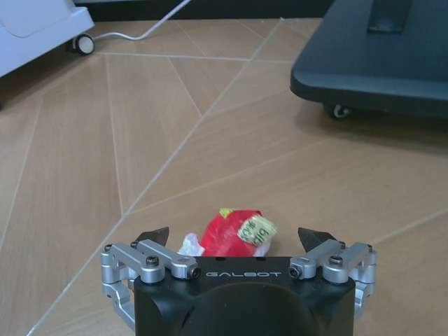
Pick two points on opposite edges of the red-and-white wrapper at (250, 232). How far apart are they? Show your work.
True size ≈ 6.0 cm
Endpoints: (204, 232), (276, 232)
Size in pixels = 276 - 204 = 72 px
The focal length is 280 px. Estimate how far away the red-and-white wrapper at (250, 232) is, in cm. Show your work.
Depth = focal length × true size / size in pixels = 280 × 6.0 / 72 = 23.3 cm
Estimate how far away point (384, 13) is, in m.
0.329
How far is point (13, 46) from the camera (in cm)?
54.7
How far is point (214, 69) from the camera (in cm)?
54.3
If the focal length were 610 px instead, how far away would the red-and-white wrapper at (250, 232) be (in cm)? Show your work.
Depth = focal length × true size / size in pixels = 610 × 6.0 / 72 = 50.8 cm
